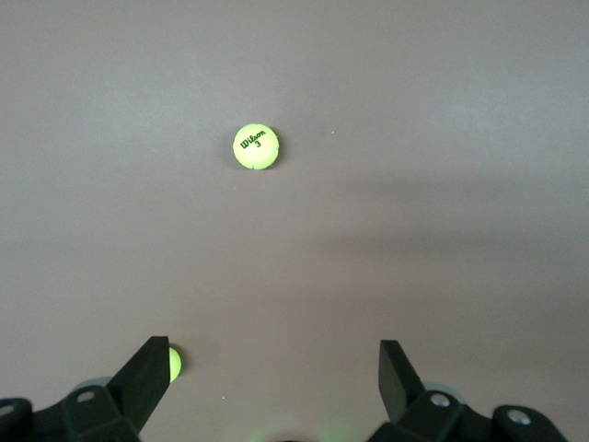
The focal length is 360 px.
To bring the tool in line with the ball near x=256, y=140, nudge it left.
The up/down offset of the ball near x=256, y=140 from the tool axis, in the tool frame, is 6.0 inches up.
The gripper's remaining advance to be level with the ball near x=256, y=140 is 14.6 inches.
